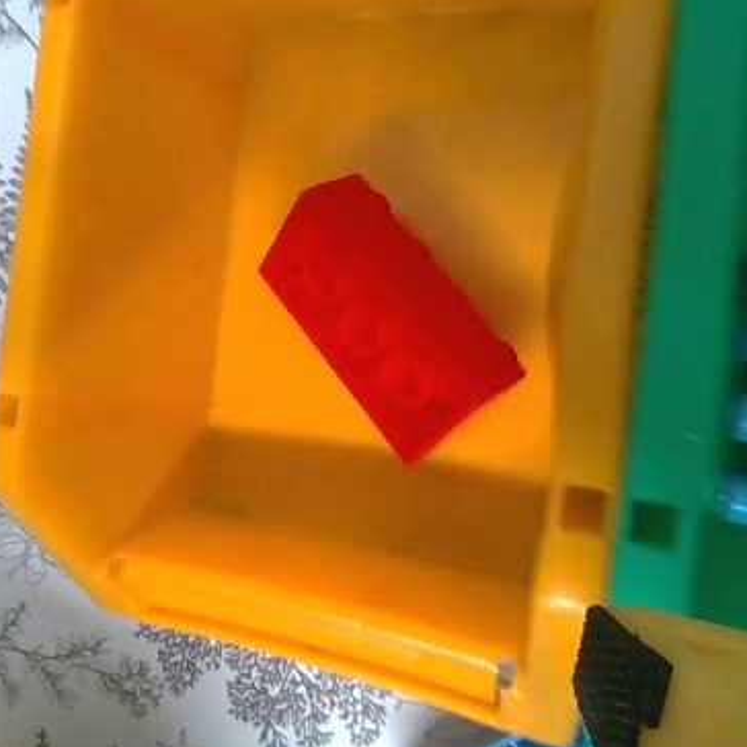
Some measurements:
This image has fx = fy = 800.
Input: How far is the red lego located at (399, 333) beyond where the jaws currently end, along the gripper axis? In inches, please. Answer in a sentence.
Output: The fingertips would draw even with the red lego located at (399, 333) after a forward move of 3.7 in.
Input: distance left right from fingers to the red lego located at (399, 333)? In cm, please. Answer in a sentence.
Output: Relative to the jaws, the side-to-side position of the red lego located at (399, 333) is 3.0 cm right.
